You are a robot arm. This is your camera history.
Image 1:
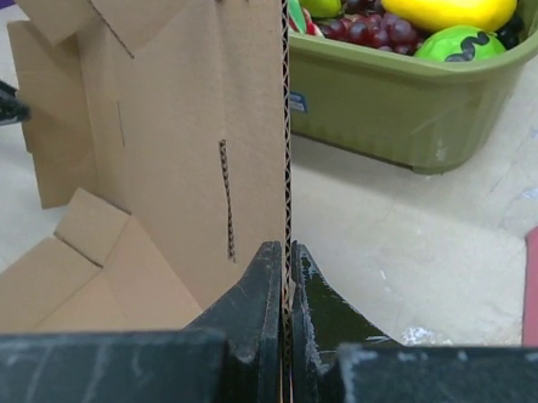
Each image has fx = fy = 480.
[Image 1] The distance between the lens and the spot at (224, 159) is 7.5 inches.
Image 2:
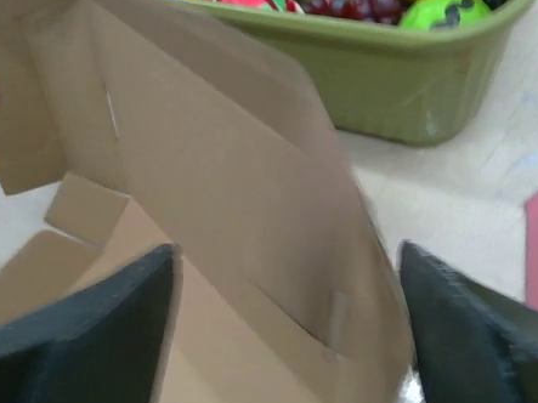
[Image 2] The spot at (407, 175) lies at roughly 17.2 inches from the camera.
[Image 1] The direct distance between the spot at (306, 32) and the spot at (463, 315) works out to 11.4 inches.
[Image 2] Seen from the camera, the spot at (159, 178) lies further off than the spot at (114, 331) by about 10.3 inches.
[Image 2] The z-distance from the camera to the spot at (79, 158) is 16.9 inches.
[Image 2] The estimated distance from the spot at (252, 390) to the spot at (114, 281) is 10.6 inches.
